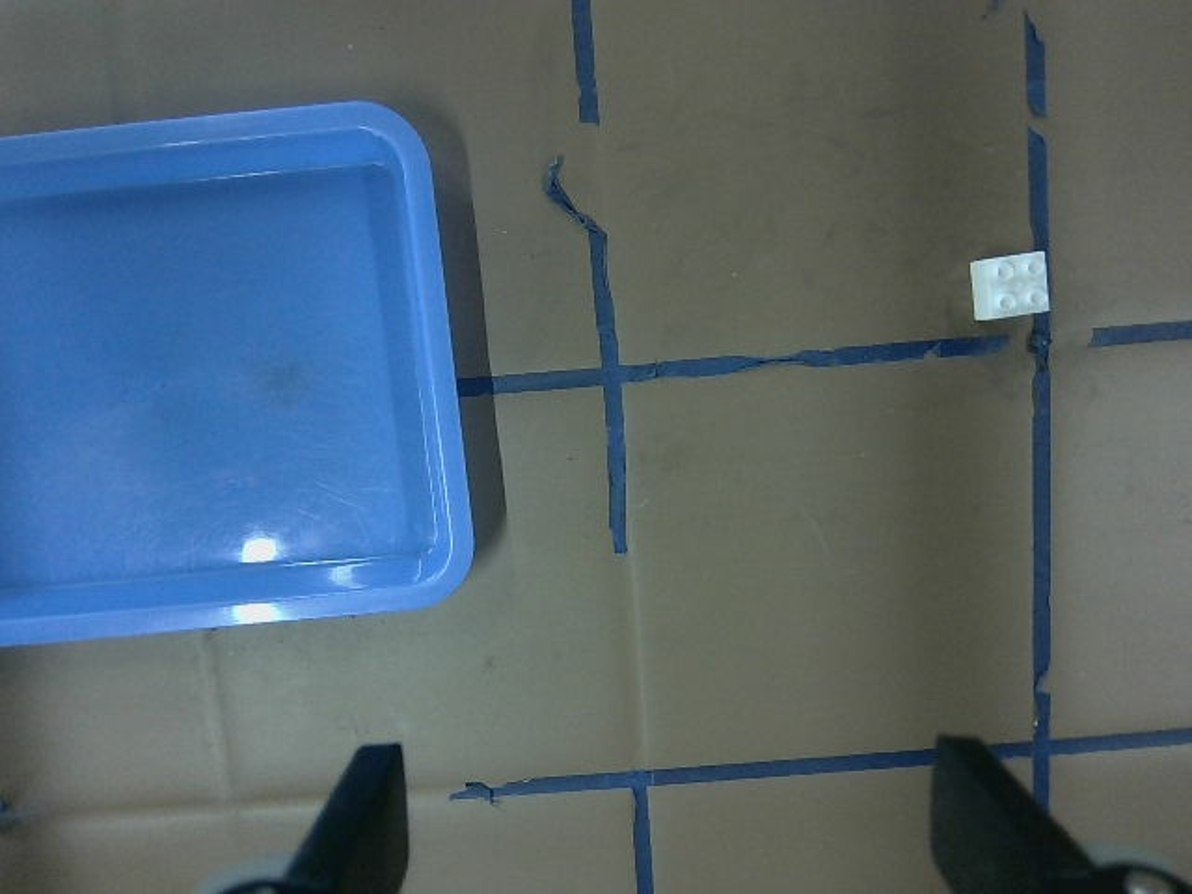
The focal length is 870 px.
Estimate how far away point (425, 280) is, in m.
0.445
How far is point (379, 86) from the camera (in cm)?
46.0
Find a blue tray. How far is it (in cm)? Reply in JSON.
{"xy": [230, 410], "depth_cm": 48.4}
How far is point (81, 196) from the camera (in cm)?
46.8
